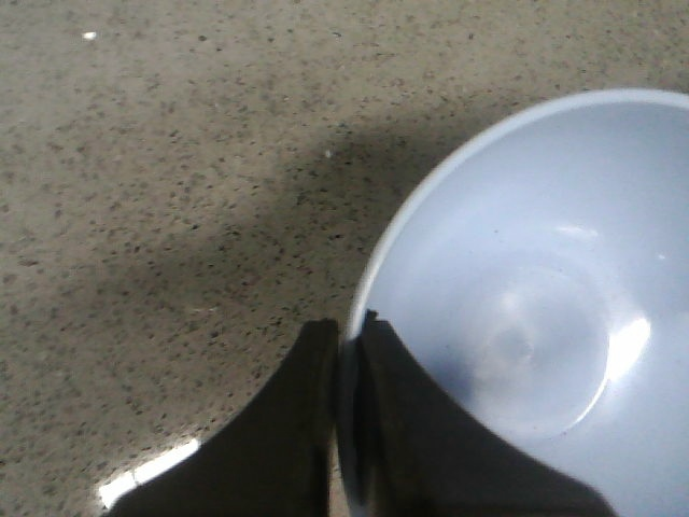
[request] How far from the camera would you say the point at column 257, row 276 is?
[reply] 23.8 cm or so.
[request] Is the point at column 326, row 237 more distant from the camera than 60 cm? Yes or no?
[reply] No.
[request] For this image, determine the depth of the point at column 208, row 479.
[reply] Close to 6.3 cm.
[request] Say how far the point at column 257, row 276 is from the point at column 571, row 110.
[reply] Approximately 15.5 cm.
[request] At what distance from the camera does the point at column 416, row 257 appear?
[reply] Its depth is about 14.5 cm.
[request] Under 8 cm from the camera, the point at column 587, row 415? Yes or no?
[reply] No.
